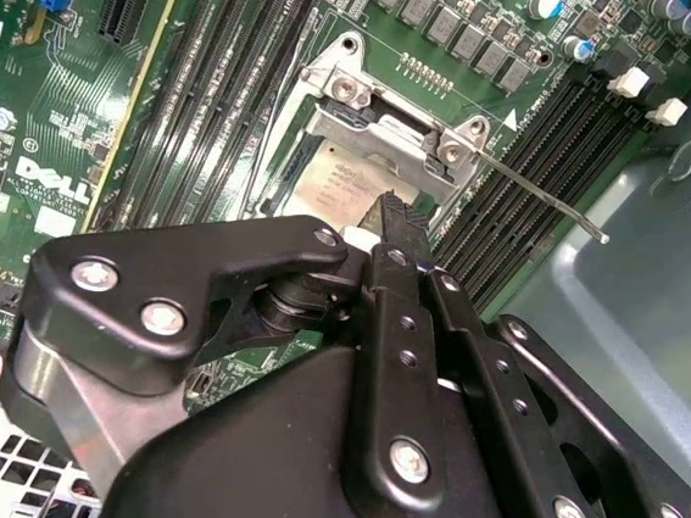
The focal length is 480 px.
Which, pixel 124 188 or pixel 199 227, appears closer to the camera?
pixel 199 227

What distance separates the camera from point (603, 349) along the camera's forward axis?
0.17 m

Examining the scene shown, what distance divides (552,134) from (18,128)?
0.19 meters

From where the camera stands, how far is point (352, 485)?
63mm

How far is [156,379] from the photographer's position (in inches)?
2.72

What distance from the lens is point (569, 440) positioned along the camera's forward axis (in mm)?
105

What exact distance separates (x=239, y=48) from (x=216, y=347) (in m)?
0.11

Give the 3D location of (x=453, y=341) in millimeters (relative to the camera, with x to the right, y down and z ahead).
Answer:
(24, 18, 106)

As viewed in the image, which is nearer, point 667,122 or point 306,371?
point 306,371

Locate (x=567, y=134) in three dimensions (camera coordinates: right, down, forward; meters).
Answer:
(0.083, -0.047, 0.177)

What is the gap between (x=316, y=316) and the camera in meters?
0.12

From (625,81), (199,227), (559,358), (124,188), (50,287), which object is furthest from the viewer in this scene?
(124,188)

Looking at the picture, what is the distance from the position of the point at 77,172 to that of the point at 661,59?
21.9 centimetres

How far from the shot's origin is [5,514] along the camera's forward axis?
22.8 centimetres

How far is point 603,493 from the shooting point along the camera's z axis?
0.09m

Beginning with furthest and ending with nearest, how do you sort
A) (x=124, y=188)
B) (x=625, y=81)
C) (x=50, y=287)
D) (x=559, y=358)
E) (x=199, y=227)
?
(x=124, y=188)
(x=625, y=81)
(x=559, y=358)
(x=199, y=227)
(x=50, y=287)

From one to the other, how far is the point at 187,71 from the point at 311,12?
0.05 m

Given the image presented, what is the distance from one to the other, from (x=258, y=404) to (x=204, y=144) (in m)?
0.13

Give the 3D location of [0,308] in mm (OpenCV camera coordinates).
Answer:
(-147, 21, 209)

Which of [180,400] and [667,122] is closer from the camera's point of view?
[180,400]

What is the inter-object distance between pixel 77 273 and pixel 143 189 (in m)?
0.12

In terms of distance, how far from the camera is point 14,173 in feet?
0.59

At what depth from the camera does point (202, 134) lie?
17.3 centimetres
